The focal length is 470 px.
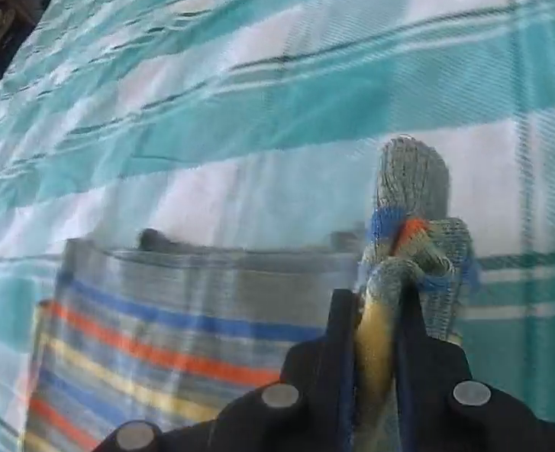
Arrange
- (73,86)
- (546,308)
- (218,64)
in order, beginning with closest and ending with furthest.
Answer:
(546,308)
(218,64)
(73,86)

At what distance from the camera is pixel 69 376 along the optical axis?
1.038ft

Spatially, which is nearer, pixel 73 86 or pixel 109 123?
pixel 109 123

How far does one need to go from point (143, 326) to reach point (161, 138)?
17.3 cm

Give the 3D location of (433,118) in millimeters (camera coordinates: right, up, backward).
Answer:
(82, 56, -235)

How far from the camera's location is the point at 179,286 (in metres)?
0.28

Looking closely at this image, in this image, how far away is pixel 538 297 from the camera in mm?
165

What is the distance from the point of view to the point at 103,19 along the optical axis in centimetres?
79.2

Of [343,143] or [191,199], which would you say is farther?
[191,199]

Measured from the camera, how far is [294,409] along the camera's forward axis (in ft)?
0.24

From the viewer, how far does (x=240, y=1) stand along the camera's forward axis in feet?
1.51

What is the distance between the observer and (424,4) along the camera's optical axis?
0.29 meters

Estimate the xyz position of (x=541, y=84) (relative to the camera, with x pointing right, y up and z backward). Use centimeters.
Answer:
(13.2, 7.1, -20.3)

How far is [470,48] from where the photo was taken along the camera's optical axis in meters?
0.24

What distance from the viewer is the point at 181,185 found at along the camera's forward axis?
33.4cm

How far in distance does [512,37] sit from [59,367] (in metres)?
0.39

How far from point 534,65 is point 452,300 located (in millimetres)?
162

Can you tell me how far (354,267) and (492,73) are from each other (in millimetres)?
129

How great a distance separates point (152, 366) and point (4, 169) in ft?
1.88

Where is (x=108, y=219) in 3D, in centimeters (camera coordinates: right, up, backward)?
(-14.3, 0.3, -37.8)

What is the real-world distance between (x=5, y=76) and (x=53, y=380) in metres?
1.19

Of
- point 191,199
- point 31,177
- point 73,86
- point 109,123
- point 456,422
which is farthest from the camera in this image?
point 73,86
